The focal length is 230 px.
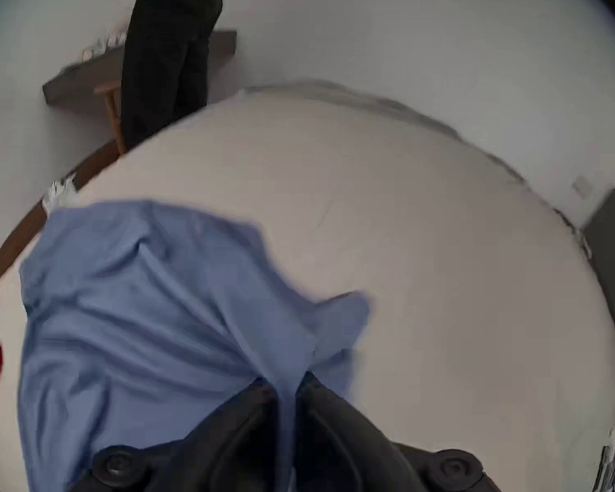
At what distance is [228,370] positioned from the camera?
0.497 ft

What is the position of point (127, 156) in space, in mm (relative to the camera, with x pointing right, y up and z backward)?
(-343, 188, -346)

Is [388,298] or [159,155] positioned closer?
[388,298]

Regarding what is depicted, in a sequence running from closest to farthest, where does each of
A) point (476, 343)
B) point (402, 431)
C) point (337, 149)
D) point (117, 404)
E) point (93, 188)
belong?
1. point (117, 404)
2. point (402, 431)
3. point (476, 343)
4. point (93, 188)
5. point (337, 149)

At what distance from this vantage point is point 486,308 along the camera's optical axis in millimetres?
259

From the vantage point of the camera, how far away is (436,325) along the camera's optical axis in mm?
228

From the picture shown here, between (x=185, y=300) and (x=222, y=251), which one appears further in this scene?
(x=222, y=251)

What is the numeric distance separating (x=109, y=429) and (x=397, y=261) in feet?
1.133

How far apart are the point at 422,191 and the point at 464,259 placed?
6.17 inches

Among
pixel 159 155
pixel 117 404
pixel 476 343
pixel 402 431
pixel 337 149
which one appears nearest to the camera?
pixel 117 404

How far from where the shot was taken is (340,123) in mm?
559

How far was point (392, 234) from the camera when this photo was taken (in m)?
0.306

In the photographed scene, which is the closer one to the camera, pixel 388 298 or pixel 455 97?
pixel 388 298

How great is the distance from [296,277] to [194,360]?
0.413ft

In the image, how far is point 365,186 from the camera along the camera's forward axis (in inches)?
14.55

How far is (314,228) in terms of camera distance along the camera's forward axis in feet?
0.933

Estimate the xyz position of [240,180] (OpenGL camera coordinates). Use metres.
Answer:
(-0.096, 0.098, -0.326)

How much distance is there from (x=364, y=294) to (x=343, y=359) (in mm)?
74

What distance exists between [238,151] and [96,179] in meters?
0.270

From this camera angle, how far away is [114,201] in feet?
0.838

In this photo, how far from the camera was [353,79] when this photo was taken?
2.945 ft

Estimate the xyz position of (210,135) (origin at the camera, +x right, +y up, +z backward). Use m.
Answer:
(-0.189, 0.229, -0.415)

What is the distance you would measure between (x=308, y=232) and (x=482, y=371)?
274 mm
